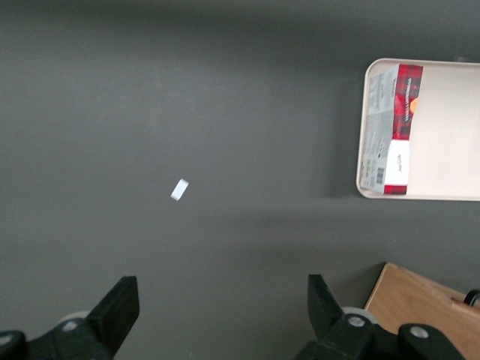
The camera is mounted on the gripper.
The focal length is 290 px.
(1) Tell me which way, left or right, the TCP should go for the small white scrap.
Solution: left
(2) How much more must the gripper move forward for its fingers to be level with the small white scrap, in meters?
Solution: 0.407
